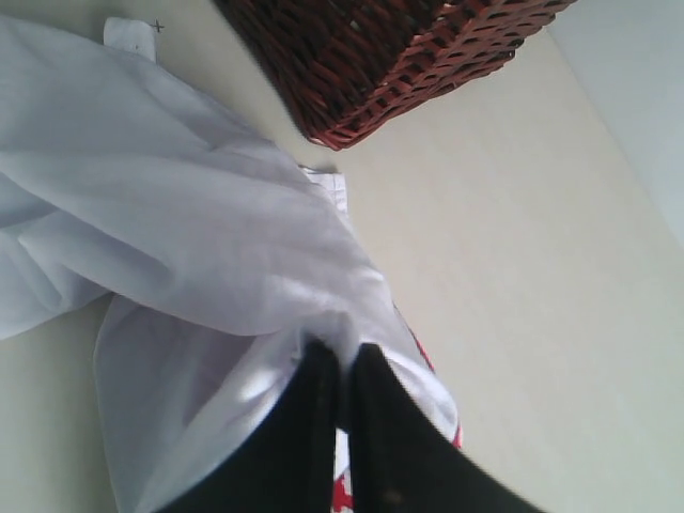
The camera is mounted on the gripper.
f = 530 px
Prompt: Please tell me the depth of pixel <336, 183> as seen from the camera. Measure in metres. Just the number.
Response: 0.406

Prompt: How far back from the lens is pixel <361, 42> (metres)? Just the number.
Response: 0.303

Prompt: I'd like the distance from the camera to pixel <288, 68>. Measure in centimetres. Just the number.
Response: 37.1

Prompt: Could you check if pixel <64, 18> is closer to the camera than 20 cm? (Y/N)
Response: N

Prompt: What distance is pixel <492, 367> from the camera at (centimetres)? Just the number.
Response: 41.6

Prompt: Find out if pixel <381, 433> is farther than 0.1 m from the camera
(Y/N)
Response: N

